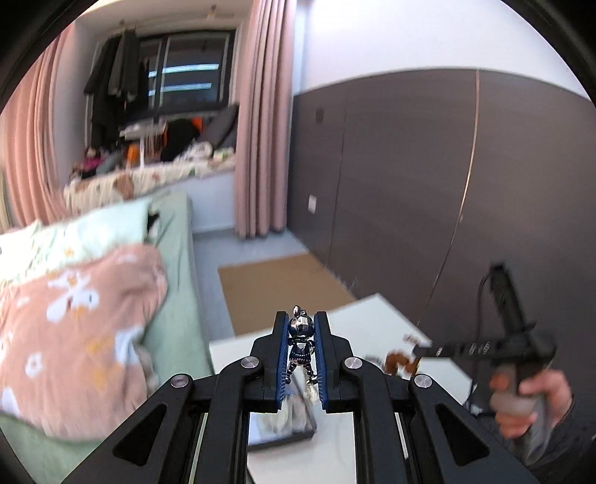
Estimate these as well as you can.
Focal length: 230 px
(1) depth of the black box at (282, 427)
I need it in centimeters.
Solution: 26.2 cm
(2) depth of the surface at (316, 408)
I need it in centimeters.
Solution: 32.1 cm
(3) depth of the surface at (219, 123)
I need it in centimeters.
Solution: 163.5 cm
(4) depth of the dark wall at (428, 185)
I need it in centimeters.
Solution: 72.9 cm
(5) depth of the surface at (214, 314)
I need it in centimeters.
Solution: 109.2 cm
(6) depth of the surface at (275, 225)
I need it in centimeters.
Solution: 187.9 cm
